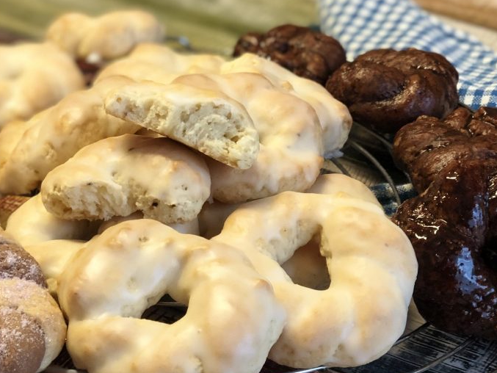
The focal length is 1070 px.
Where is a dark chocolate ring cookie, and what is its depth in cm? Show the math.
Pixel: (396, 87)
Opposite edges: (328, 90), (456, 84)
Size in pixels = √((456 − 328)² + (90 − 84)²) = 128 px
Actual size ≈ 6.2 cm
Depth = focal length × actual size ÷ size in pixels = 1070 × 6.2 ÷ 128 = 51.8 cm
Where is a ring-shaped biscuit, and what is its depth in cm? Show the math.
Pixel: (162, 347)
Opposite edges: (59, 288), (272, 343)
Size in pixels = √((272 − 59)² + (343 − 288)²) = 220 px
Actual size ≈ 8.2 cm
Depth = focal length × actual size ÷ size in pixels = 1070 × 8.2 ÷ 220 = 39.9 cm
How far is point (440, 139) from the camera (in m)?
0.482
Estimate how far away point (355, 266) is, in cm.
42.1
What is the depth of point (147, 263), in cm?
41.0
